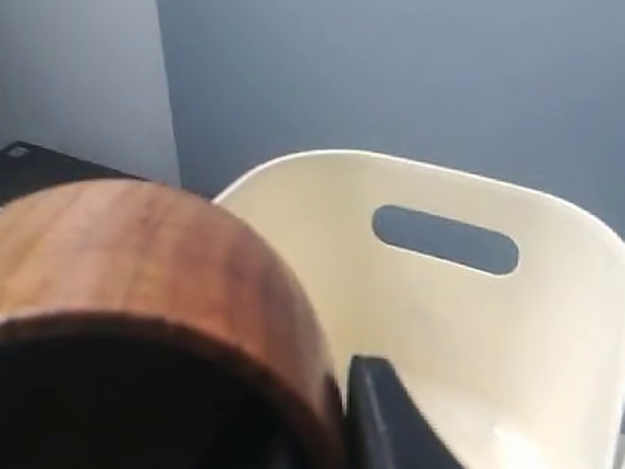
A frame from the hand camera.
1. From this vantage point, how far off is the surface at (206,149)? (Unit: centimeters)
roughly 92.8 cm
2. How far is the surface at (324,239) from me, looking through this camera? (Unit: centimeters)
roughly 38.8 cm
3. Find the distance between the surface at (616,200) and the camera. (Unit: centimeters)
roughly 66.9 cm
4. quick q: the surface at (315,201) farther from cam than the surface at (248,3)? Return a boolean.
false
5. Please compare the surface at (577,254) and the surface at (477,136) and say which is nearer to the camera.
the surface at (577,254)
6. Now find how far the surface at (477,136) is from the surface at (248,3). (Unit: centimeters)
roughly 27.5 cm
